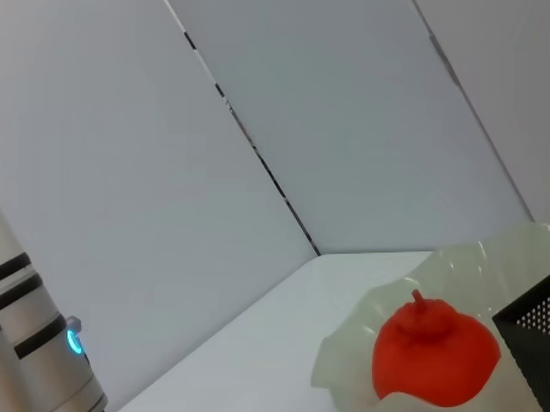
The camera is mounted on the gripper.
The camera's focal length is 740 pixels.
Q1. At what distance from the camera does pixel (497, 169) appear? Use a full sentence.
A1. In camera coordinates, pixel (497, 169) has a depth of 26 inches.

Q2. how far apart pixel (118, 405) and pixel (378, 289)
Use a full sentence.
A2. distance from pixel (118, 405) to pixel (378, 289) is roughly 17 inches

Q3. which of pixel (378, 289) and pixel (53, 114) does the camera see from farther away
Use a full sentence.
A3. Of the two, pixel (378, 289) and pixel (53, 114), the farther is pixel (53, 114).

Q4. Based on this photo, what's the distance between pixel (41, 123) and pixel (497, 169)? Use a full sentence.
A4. The real-world distance between pixel (41, 123) and pixel (497, 169) is approximately 21 inches.

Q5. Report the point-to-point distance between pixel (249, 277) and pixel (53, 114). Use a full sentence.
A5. The estimated distance from pixel (53, 114) to pixel (249, 277) is 13 inches.

